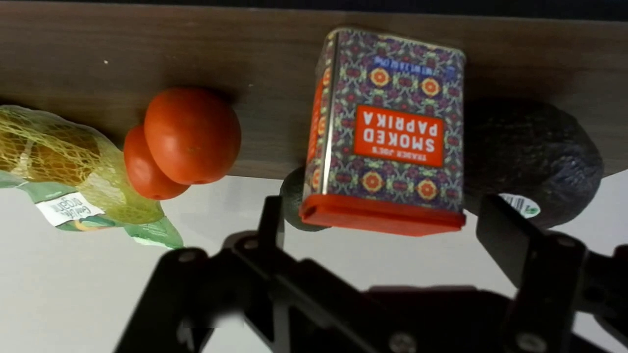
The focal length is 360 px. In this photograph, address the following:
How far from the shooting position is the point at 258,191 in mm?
531

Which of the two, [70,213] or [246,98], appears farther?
[70,213]

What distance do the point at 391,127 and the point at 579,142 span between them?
9.8 cm

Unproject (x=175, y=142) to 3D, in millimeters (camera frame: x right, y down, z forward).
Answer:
(-83, -20, 211)

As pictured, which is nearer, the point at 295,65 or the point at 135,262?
the point at 295,65

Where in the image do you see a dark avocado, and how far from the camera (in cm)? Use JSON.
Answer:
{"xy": [534, 151], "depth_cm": 17.0}

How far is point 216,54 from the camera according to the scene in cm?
18.6

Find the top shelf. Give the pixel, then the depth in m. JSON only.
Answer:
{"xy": [264, 98], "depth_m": 0.231}

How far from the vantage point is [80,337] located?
0.541m

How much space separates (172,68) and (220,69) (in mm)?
28

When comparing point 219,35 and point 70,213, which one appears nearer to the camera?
point 219,35

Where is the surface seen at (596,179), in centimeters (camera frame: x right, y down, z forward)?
(13.6, 0.1, 17.5)

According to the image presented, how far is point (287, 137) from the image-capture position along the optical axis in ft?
0.970

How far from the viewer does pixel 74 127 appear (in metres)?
0.303

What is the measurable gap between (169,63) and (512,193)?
19.4 centimetres

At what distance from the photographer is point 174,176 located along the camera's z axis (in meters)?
0.225

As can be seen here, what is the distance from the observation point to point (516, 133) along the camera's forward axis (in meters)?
0.174

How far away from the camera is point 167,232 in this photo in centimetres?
37.2

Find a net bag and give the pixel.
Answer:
(53,147)

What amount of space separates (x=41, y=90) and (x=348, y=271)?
0.423m
